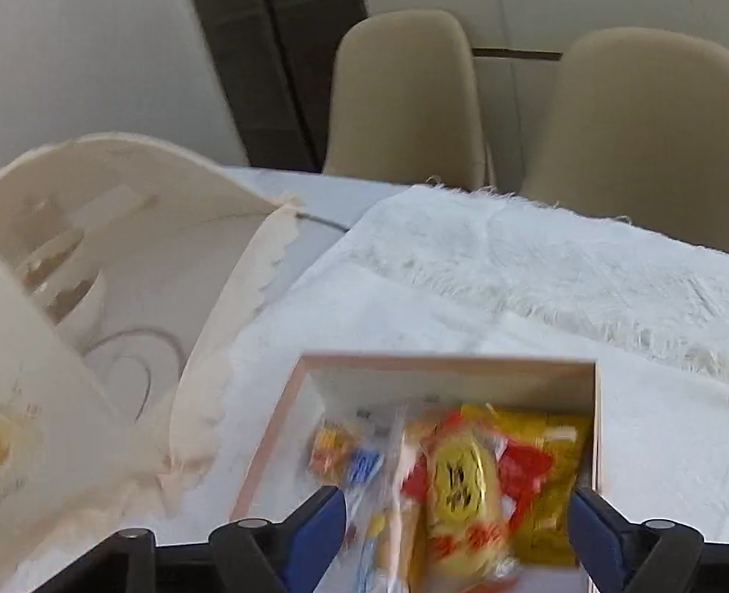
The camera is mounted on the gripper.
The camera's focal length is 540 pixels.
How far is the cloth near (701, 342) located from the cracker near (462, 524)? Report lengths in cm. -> 24
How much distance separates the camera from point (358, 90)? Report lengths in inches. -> 52
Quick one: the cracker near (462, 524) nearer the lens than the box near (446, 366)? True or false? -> true
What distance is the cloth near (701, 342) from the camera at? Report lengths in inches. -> 14
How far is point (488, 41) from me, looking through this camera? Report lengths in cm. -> 117
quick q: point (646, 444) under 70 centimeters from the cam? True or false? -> true
